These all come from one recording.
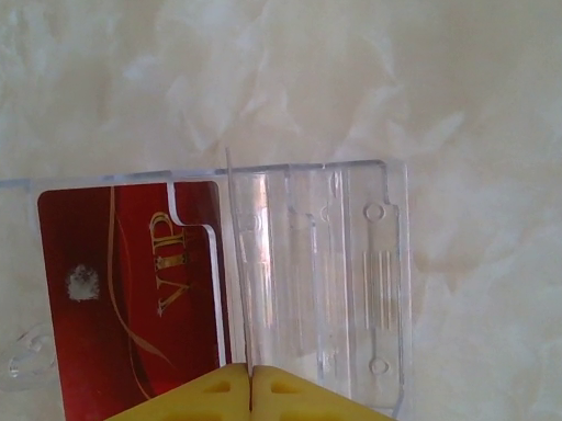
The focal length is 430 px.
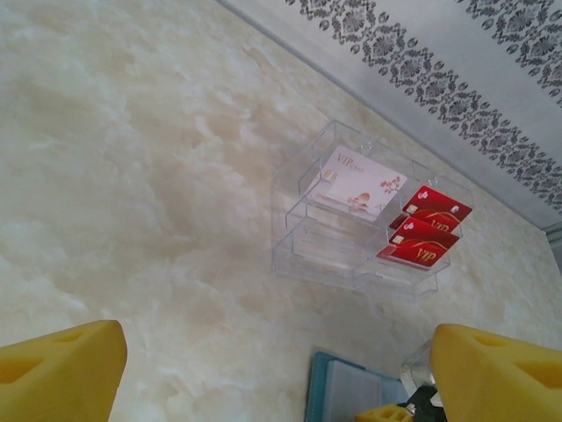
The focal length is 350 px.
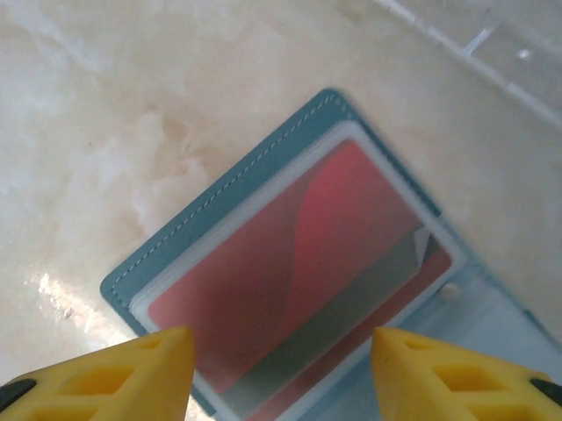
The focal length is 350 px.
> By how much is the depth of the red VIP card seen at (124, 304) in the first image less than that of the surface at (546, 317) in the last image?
27 mm
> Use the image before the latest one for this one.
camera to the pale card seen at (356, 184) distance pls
307 mm
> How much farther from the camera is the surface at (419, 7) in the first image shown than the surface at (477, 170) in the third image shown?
33 mm
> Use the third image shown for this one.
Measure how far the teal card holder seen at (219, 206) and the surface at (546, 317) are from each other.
123 mm
